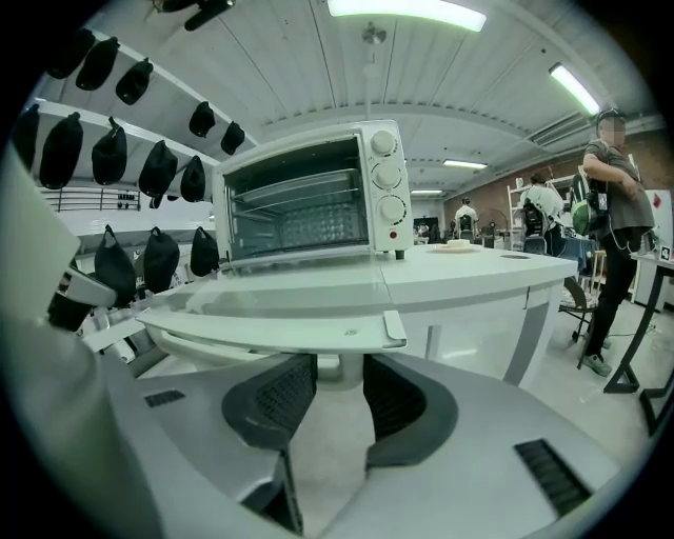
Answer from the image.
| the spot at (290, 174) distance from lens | 35 centimeters |
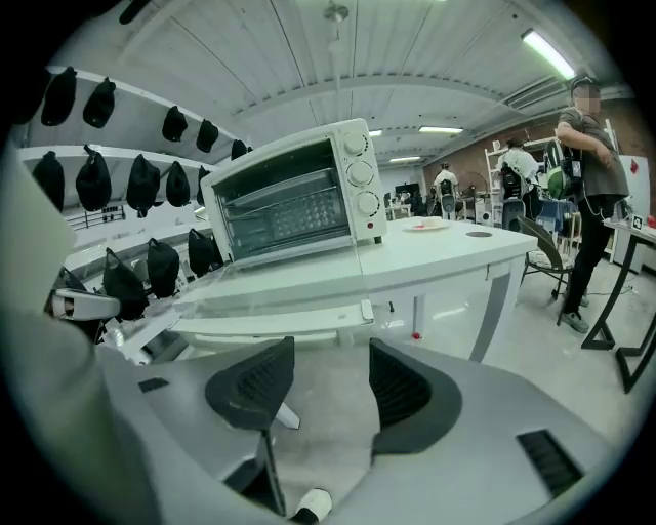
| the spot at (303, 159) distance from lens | 32 centimeters |
